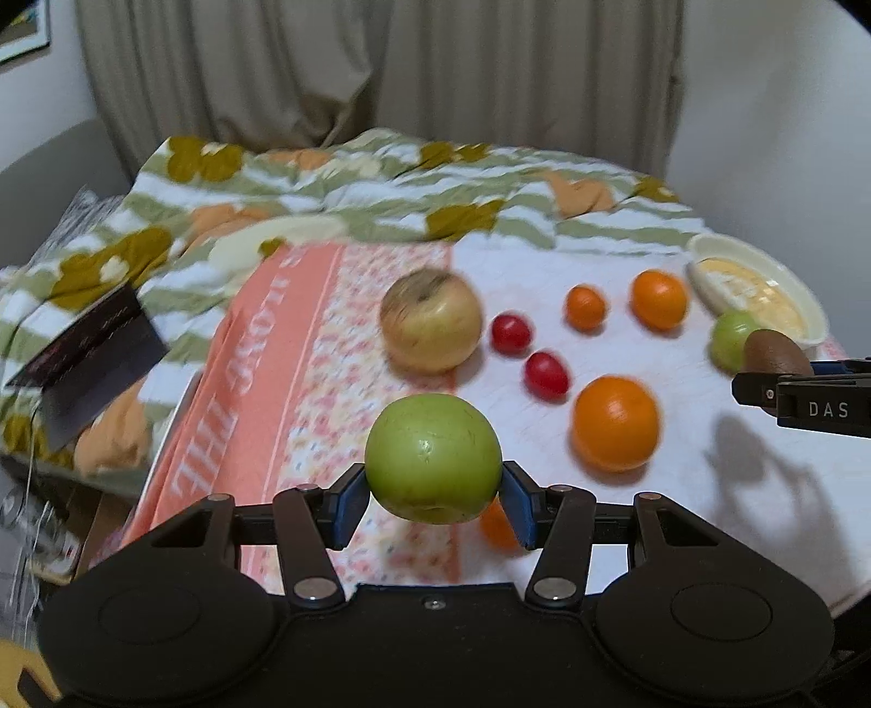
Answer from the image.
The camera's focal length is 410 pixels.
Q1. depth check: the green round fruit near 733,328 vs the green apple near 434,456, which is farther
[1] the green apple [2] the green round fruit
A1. [2]

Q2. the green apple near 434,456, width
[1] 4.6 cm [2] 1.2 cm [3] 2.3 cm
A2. [1]

